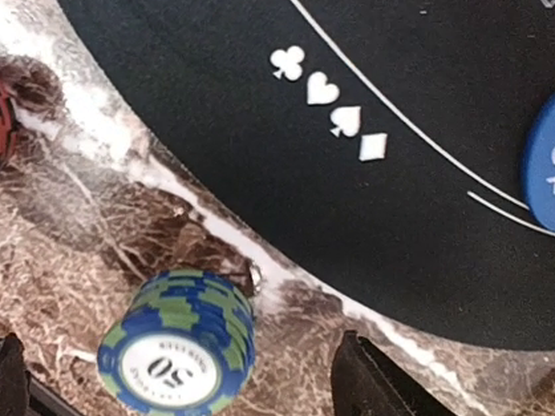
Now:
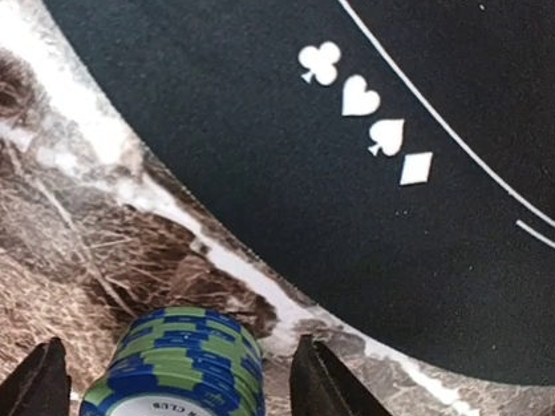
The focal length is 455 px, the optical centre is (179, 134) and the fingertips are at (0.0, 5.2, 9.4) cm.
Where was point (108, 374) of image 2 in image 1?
[122, 320]
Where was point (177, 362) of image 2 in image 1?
[178, 308]
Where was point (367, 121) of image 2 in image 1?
[328, 108]
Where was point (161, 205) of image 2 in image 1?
[164, 181]
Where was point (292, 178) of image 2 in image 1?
[270, 156]
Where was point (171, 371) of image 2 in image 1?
[174, 314]
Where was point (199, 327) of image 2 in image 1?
[198, 283]
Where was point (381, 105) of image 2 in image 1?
[340, 95]
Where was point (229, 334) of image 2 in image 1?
[222, 290]
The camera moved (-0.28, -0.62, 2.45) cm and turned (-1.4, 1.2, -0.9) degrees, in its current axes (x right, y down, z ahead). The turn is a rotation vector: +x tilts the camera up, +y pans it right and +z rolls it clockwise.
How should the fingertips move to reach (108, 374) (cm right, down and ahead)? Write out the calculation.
In image 1: (122, 320)
Lens distortion: too large to triangulate
Depth: about 8.8 cm
Right of the camera: about -1.5 cm
Down from the camera: about 5.1 cm
From the fingertips = (right, down, depth) - fingertips = (-1.5, 5.1, 8.8) - (0.0, 5.2, 9.4) = (-1.5, -0.1, -0.6) cm
Between the fingers? yes
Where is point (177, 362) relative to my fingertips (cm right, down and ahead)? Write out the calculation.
In image 1: (178, 308)
Lens distortion: too large to triangulate
Depth: about 8.7 cm
Right of the camera: about 0.0 cm
Down from the camera: about 4.7 cm
From the fingertips = (right, down, depth) - fingertips = (0.0, 4.7, 8.7) - (0.0, 5.2, 9.4) = (0.0, -0.5, -0.7) cm
Between the fingers? yes
